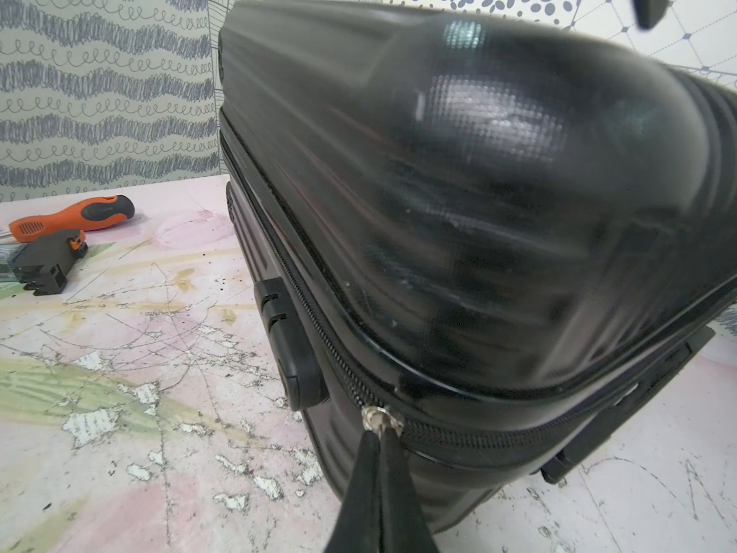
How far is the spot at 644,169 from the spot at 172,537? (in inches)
9.3 inches
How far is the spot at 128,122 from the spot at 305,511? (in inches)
21.3 inches
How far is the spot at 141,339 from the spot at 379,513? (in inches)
10.4 inches
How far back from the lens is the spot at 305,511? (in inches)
7.1 inches
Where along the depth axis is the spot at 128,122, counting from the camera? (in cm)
46.0 centimeters
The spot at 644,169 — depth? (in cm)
5.7 centimeters
